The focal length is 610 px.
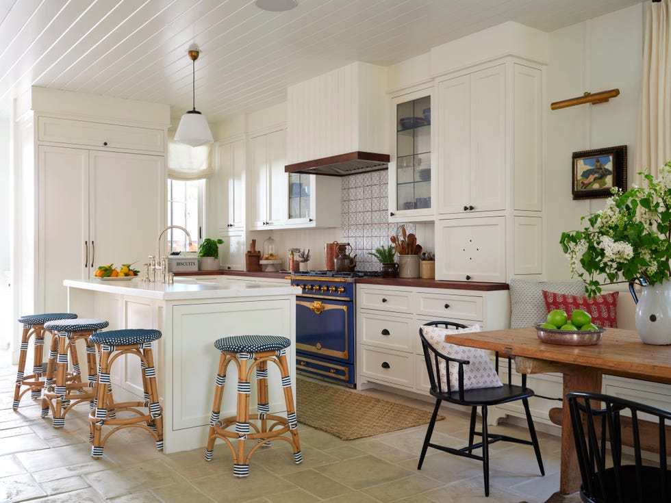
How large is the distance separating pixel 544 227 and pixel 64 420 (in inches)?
139

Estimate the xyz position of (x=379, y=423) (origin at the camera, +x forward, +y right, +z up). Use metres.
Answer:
(4.02, 0.29, -1.13)

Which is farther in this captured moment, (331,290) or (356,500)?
(331,290)

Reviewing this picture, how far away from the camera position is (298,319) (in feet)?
18.1

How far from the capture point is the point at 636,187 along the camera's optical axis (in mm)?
2355

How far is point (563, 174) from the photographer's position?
13.9ft

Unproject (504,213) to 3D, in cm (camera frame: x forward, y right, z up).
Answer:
(417, 115, 26)

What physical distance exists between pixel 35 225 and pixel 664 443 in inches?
225

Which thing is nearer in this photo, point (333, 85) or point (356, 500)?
point (356, 500)

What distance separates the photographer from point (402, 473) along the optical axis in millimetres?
3133

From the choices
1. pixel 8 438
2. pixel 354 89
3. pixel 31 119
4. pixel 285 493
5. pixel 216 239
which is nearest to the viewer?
pixel 285 493

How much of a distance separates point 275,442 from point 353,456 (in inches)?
20.2

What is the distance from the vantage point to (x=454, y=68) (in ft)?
14.6

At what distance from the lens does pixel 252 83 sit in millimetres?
5699

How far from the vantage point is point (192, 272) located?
22.4 ft

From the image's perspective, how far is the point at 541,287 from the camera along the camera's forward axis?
395 cm

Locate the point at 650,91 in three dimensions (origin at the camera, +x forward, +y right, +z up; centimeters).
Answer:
(370, 190, 96)

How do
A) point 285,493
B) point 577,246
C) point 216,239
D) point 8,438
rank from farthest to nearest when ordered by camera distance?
point 216,239, point 8,438, point 285,493, point 577,246

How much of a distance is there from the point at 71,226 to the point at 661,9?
17.4 feet

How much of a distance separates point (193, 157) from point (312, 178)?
7.01 ft

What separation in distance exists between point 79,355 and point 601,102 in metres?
4.44

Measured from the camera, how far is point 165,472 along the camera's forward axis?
311 centimetres

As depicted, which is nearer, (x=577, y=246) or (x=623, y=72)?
(x=577, y=246)
